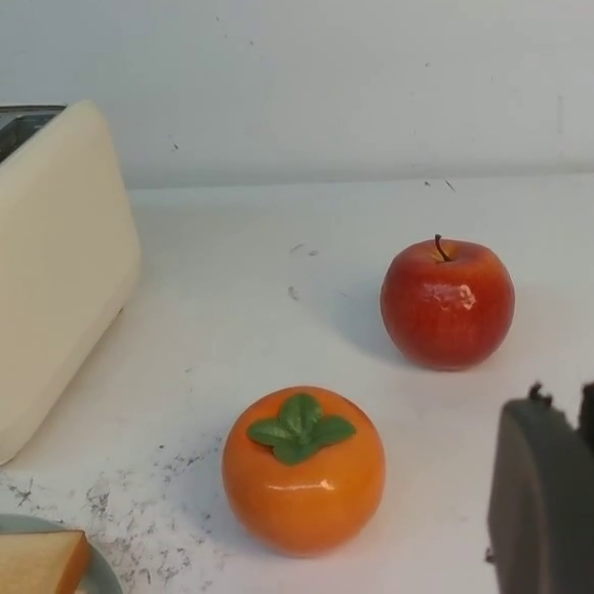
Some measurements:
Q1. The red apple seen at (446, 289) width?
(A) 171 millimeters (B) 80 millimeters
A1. B

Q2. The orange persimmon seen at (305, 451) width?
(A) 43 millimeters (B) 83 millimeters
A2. B

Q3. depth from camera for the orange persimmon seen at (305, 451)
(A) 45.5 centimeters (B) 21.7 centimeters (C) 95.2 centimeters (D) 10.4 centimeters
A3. A

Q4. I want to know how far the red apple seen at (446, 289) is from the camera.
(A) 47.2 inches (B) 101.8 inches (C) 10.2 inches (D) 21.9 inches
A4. D

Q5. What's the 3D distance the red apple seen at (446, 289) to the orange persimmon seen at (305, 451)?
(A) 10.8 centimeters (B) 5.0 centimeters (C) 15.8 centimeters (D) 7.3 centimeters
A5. C

